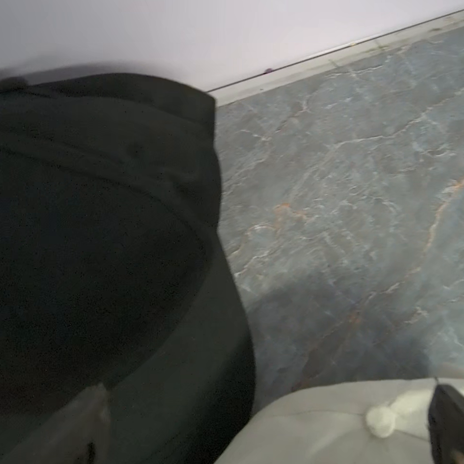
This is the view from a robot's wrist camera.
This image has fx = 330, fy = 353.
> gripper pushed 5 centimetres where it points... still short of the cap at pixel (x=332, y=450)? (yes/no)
no
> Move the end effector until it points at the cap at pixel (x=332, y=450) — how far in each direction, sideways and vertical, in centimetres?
3.4 centimetres to the right, 7.6 centimetres down
